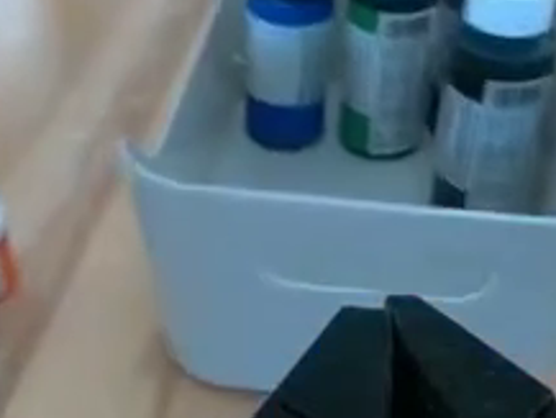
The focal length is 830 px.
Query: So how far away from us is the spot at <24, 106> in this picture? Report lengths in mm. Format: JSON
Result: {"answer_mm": 376}
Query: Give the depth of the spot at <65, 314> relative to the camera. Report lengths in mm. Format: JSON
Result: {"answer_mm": 278}
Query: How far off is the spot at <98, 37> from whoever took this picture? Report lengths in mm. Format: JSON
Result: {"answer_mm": 429}
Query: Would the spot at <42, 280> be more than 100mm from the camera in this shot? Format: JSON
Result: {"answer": true}
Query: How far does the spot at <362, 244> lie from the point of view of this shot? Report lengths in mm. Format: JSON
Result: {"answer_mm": 204}
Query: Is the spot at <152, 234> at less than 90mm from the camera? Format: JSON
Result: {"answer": false}
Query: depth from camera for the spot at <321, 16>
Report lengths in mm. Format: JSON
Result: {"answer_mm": 307}
